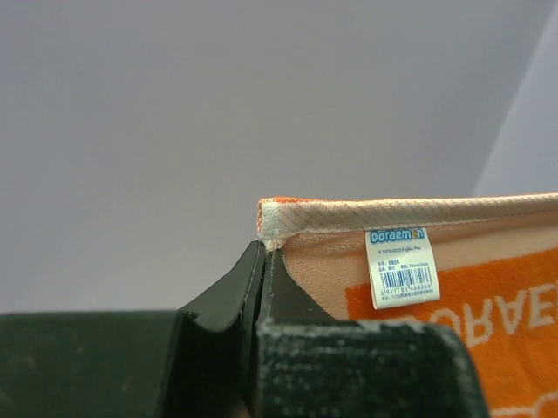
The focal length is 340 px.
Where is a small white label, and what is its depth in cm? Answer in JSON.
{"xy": [404, 278], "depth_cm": 15.2}
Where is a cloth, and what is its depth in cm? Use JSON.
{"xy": [494, 244], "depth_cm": 17.6}
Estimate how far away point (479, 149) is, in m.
0.85
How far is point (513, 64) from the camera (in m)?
0.74
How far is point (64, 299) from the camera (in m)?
0.73
